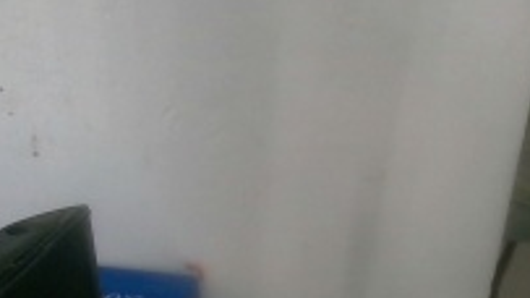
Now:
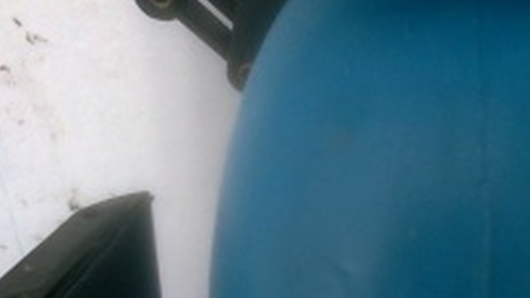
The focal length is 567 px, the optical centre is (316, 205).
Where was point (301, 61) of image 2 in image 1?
moved
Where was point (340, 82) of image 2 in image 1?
moved
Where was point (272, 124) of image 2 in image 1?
moved
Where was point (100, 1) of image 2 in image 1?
out of view
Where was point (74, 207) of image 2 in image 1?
out of view
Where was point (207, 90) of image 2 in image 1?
out of view
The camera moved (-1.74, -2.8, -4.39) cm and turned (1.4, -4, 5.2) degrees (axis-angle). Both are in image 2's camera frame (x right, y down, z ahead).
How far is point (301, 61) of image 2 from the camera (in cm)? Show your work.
In image 1: it moved, so can't triangulate
Depth by eye ≈ 6.3 cm
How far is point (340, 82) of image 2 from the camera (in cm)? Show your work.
In image 1: it moved, so can't triangulate
Depth by eye ≈ 6.1 cm
